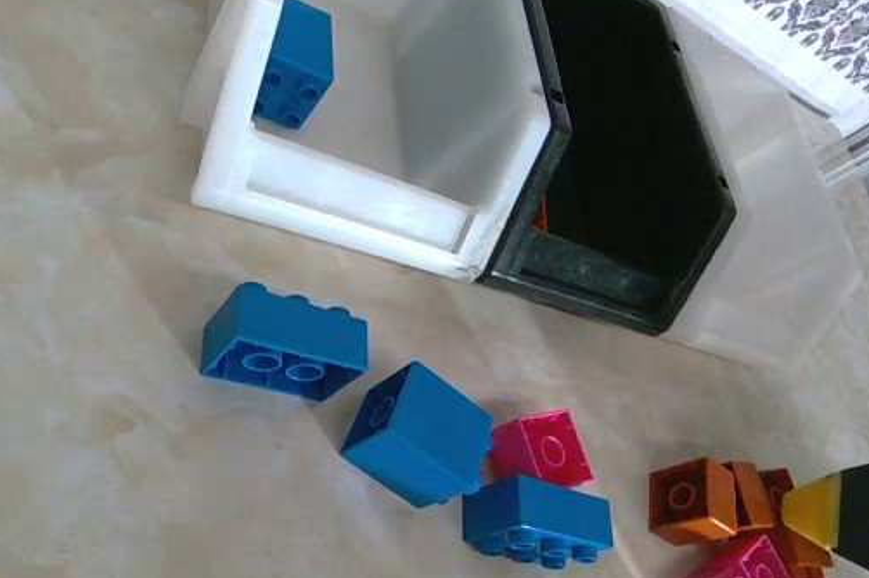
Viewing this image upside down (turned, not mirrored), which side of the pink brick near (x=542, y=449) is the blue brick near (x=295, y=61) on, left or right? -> Right.
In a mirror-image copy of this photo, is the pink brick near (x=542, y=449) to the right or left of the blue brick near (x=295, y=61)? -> Left.
